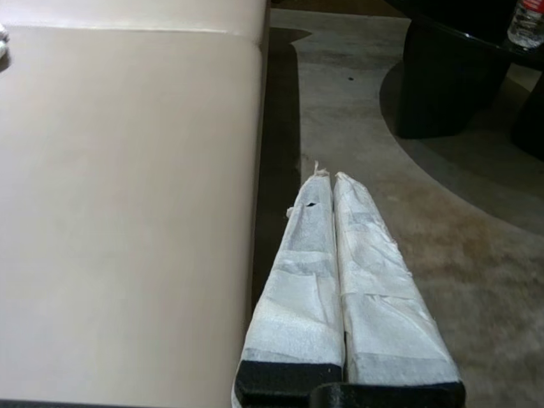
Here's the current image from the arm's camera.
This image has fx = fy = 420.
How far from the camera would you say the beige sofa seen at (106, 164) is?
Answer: 17.9 in
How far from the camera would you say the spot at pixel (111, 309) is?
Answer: 13.0 in
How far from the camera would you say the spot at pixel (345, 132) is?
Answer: 49.4 in
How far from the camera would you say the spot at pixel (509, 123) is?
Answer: 52.0 in
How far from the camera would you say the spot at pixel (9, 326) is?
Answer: 12.5 in
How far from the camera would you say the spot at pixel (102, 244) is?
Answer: 14.8 in
